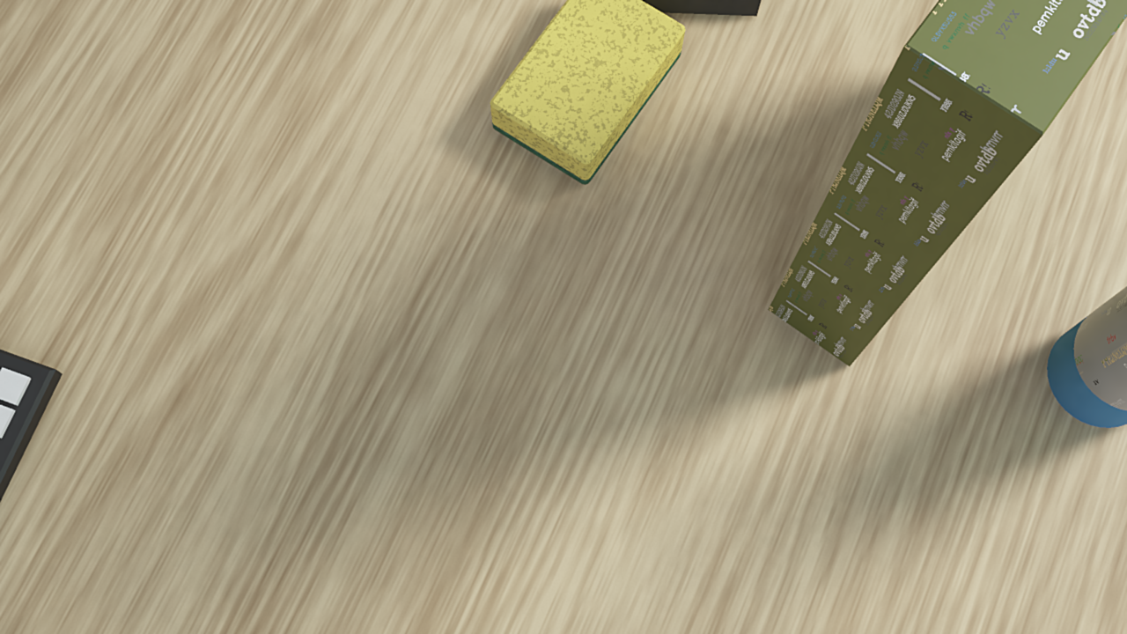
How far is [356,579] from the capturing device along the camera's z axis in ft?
2.27

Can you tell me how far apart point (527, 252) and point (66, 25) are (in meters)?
0.31

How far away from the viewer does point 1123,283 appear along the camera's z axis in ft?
2.44

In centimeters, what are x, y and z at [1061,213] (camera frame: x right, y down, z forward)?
(28.8, -6.0, 75.5)

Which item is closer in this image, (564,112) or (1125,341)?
(1125,341)

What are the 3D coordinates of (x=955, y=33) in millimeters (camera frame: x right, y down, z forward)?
(134, -97, 448)

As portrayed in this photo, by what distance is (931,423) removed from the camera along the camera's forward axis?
0.72 metres

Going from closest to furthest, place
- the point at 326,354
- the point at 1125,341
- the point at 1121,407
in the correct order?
the point at 1125,341
the point at 1121,407
the point at 326,354

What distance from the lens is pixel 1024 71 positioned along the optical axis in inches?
17.45

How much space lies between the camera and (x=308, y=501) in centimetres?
70.5

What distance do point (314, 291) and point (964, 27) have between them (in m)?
0.41

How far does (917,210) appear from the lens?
533 millimetres

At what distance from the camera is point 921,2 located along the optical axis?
795mm

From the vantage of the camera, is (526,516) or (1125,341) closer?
(1125,341)

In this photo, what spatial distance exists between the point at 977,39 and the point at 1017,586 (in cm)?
35.7

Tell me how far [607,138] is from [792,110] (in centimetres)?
12.0

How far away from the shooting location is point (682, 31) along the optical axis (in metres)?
0.75

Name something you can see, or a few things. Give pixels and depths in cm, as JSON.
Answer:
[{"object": "box", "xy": [936, 155], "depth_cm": 49.0}]
